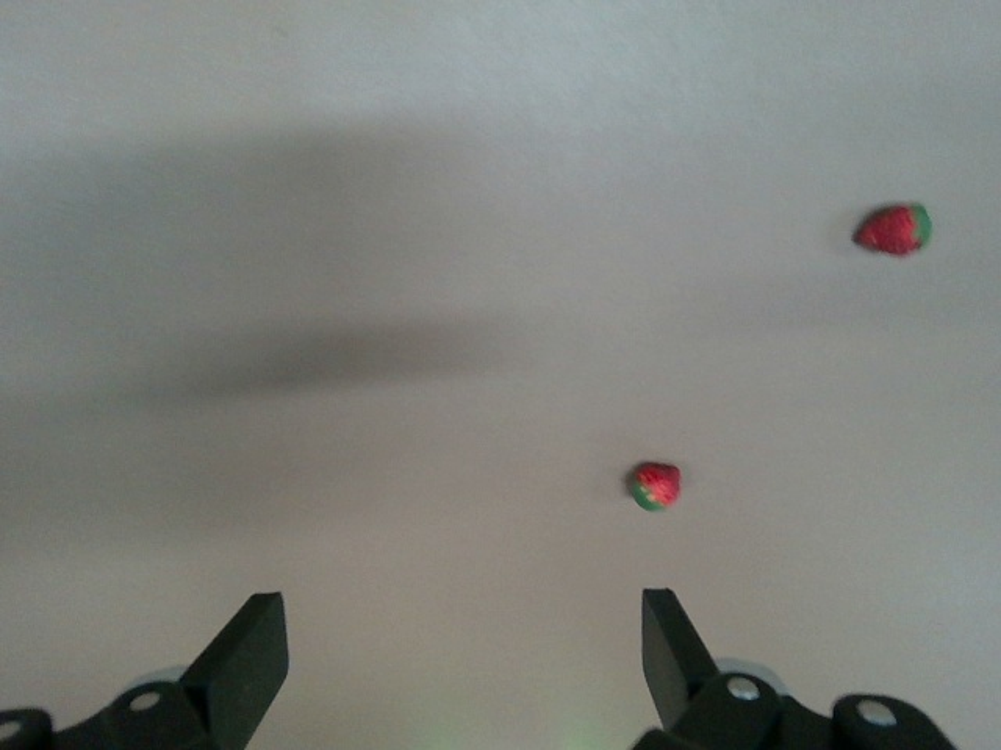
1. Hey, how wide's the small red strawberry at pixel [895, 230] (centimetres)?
3.0
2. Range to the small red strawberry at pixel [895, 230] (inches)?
14.4
